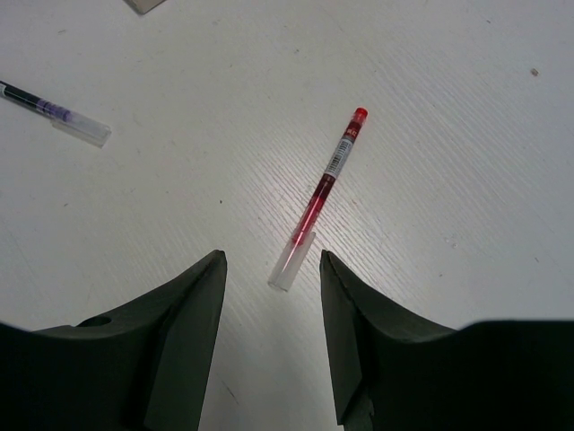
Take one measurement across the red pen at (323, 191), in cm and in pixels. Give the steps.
Actual span ≈ 14.3 cm
Edges: (277, 287), (364, 108)
Span in pixels = √((364 − 277)² + (287 − 108)²) = 199 px
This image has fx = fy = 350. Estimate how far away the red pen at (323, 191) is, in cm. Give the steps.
Distance from the camera = focal length × actual span ÷ span in pixels = 350 × 14.3 ÷ 199 = 25.2 cm
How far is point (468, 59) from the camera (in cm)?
27.5
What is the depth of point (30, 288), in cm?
23.3
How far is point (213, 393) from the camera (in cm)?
22.1
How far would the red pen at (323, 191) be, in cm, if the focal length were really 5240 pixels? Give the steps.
Distance from the camera = focal length × actual span ÷ span in pixels = 5240 × 14.3 ÷ 199 = 376.5 cm
